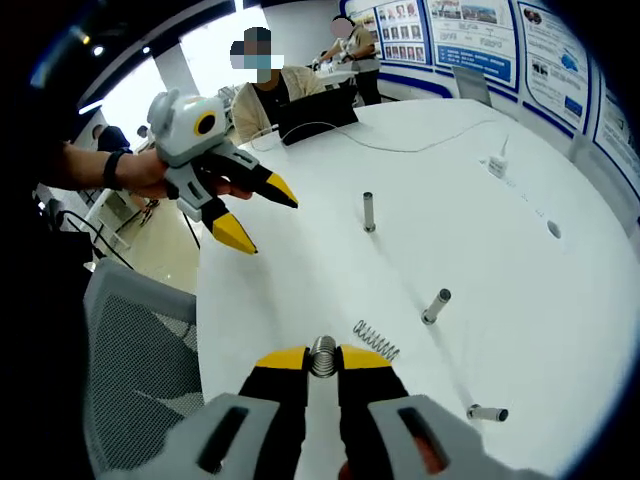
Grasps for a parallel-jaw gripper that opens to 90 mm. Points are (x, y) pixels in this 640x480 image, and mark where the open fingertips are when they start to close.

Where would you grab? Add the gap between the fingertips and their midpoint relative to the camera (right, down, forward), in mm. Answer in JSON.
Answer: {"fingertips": [[431, 295], [440, 320]], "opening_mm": 26, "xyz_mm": [104, 56, 171]}

